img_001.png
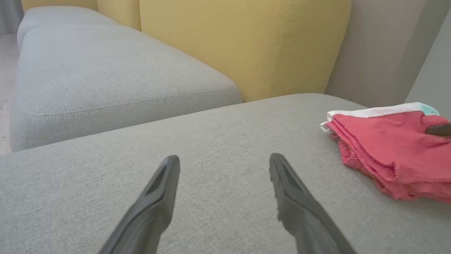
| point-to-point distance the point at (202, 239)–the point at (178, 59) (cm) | 68.4 |
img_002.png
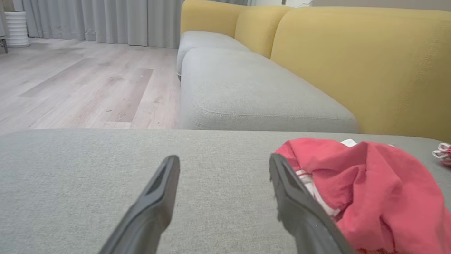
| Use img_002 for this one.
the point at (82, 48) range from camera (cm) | 287.6 |
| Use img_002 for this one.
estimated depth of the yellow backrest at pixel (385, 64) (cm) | 73.8 |
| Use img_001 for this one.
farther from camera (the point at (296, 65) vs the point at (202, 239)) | point at (296, 65) |
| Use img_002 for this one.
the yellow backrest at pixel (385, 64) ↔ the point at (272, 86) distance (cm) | 35.7 |
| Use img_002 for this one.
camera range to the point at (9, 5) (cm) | 249.0 |
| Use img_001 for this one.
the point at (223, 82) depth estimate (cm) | 69.4 |
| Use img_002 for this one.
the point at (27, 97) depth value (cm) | 137.3 |
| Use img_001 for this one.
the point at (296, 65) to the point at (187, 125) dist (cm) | 45.4 |
